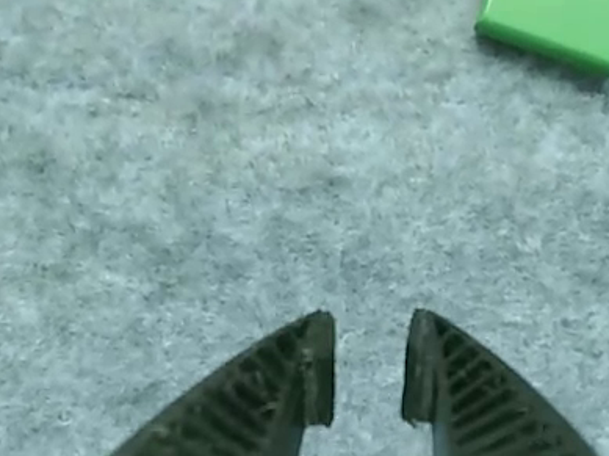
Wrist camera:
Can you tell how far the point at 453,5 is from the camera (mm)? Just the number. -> 168
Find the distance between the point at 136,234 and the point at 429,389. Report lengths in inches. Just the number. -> 3.6
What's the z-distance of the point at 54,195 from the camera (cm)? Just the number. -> 17.9
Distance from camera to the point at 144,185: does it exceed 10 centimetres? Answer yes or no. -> yes
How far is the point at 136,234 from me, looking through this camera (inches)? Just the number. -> 6.9
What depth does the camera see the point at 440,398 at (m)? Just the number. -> 0.105
